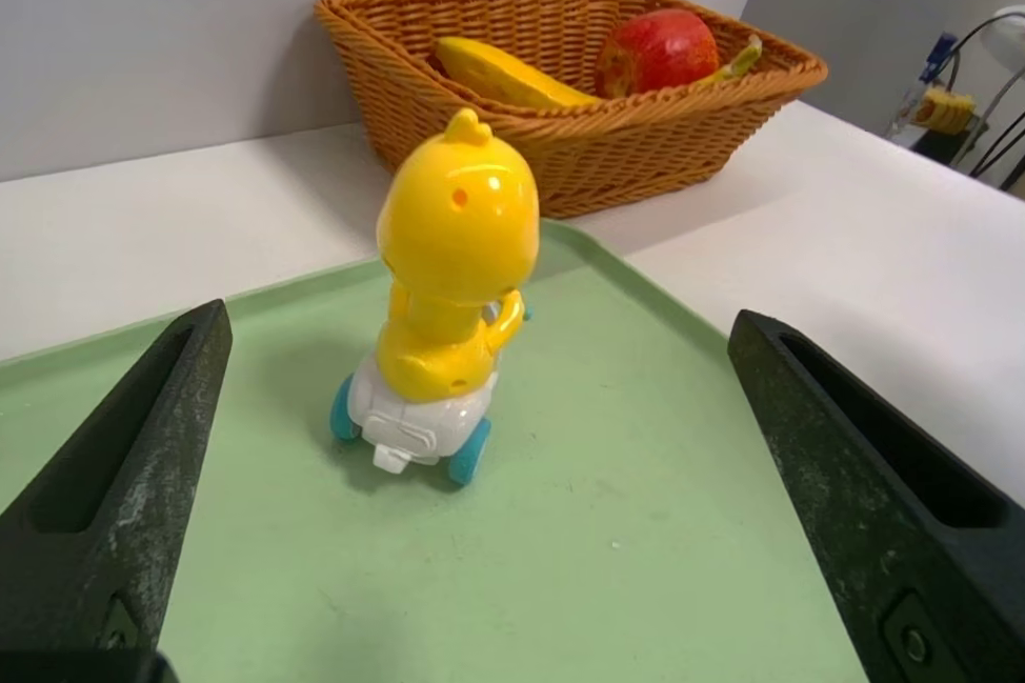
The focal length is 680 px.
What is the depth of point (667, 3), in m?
0.503
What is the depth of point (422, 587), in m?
0.218
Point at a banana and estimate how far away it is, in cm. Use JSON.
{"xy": [485, 69], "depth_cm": 43.2}
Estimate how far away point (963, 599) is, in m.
0.069
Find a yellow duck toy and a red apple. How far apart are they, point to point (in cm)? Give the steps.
Yellow duck toy: pixel (457, 227), depth ≈ 19.4 cm
Red apple: pixel (659, 54), depth ≈ 43.8 cm
Offset across the image ≈ 21.1 cm
Depth offset = 43.8 - 19.4 = 24.4 cm
Straight-line distance = sqrt(offset across the image^2 + depth offset^2) = sqrt(21.1^2 + 24.4^2) = 32.3 cm
